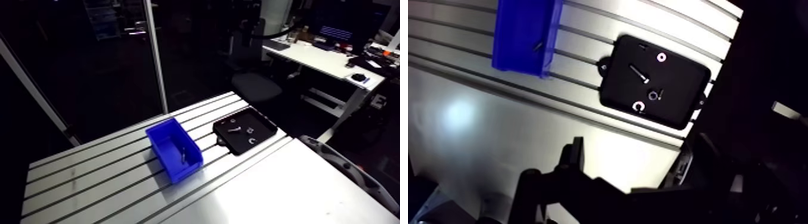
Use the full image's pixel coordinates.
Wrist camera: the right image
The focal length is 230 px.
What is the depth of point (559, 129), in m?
0.506
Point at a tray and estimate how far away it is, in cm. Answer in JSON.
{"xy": [679, 74], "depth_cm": 44.1}
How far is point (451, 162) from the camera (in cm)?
58.1
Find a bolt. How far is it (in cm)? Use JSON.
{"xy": [537, 47], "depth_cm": 42.8}
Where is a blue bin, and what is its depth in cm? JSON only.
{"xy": [512, 36], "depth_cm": 42.1}
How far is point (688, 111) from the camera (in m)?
0.474
